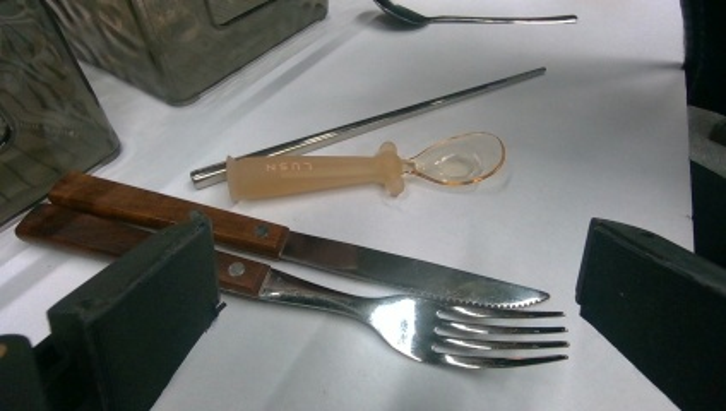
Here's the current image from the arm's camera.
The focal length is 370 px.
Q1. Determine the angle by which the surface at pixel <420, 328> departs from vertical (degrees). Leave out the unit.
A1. 87

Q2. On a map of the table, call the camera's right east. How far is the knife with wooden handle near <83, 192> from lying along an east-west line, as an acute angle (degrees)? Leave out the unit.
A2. 12

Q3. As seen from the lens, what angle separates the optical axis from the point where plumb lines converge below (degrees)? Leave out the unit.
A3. 39

